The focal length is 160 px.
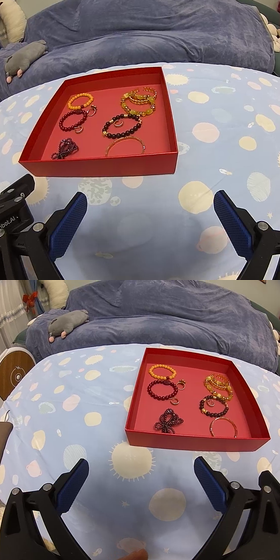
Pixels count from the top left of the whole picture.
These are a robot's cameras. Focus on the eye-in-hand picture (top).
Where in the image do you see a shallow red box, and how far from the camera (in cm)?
(99,168), 19.7 cm

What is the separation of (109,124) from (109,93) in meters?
0.114

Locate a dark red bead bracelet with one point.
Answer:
(73,121)

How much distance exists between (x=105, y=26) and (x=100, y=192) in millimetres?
1265

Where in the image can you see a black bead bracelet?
(121, 126)

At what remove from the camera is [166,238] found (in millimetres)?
155

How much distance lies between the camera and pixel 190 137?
0.810 feet

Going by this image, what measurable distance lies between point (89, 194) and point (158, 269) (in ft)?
0.440

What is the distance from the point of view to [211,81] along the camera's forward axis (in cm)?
36.5

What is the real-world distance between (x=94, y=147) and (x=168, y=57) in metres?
0.762

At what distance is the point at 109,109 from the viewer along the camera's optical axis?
317mm

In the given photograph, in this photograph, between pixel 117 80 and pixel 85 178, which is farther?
pixel 117 80

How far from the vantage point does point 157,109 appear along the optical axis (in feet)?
0.985

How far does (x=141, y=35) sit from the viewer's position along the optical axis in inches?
33.72

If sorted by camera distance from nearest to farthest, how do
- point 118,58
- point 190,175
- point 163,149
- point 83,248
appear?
point 83,248 → point 190,175 → point 163,149 → point 118,58

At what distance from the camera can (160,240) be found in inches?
6.06

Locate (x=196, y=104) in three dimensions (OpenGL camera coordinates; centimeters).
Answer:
(11.4, 7.3, -30.2)

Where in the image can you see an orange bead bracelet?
(80, 100)

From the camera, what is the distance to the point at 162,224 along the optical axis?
16.7cm

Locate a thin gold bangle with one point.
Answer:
(125, 145)

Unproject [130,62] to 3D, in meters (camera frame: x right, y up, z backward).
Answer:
(-0.058, 0.438, -0.814)

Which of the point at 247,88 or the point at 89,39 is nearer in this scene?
the point at 247,88
